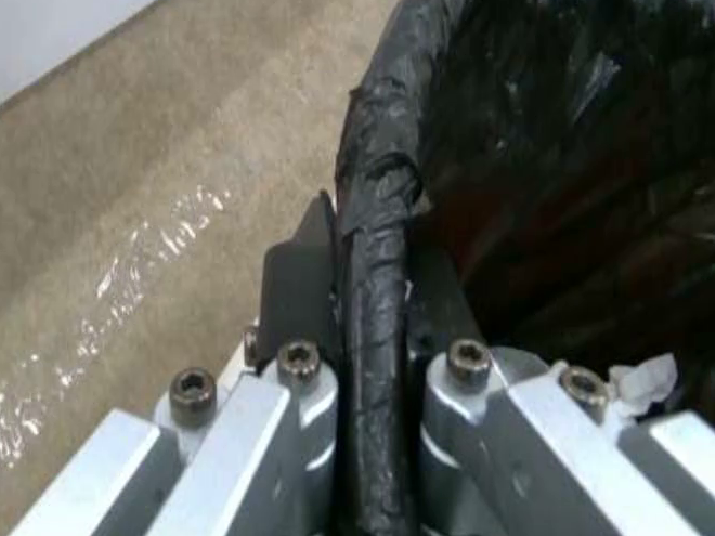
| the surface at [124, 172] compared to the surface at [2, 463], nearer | surface at [2, 463] |
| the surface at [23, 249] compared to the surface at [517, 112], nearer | surface at [517, 112] |
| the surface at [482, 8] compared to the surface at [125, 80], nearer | surface at [482, 8] |
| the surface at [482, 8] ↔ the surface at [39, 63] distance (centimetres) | 55 |
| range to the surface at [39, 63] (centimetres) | 53 |
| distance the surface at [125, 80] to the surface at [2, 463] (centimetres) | 35 |
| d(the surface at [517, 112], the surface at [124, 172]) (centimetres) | 48 |
